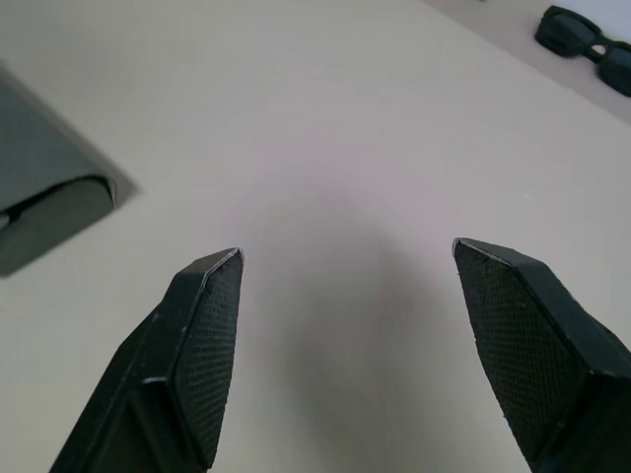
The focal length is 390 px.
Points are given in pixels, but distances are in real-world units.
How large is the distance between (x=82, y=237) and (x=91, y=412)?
0.15 m

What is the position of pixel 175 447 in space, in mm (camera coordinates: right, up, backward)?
(-22, -34, -62)

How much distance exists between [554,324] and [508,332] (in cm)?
1.3

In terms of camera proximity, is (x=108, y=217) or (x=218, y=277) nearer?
(x=218, y=277)

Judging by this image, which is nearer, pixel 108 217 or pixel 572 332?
pixel 572 332

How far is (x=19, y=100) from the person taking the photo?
187 mm

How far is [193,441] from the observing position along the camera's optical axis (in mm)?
64

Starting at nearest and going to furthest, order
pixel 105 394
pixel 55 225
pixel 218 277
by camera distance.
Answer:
pixel 105 394 → pixel 218 277 → pixel 55 225

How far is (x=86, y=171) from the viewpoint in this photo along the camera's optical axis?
0.17 m

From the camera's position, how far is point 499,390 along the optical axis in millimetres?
78

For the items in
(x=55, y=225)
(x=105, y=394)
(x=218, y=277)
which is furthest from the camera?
(x=55, y=225)

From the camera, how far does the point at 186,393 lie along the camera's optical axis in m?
0.06

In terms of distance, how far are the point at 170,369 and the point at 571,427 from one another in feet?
0.20

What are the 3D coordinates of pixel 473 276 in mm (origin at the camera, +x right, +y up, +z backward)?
(39, -10, -92)

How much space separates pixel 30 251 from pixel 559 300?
0.19 meters

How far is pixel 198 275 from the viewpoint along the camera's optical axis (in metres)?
0.08

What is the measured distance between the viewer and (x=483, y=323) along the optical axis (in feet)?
0.28

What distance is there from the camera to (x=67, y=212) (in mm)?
169

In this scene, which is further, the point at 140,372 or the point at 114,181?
the point at 114,181

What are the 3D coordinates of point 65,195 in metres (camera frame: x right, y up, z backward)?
(-0.106, 0.018, -0.166)

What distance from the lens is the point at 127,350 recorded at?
2.45 inches
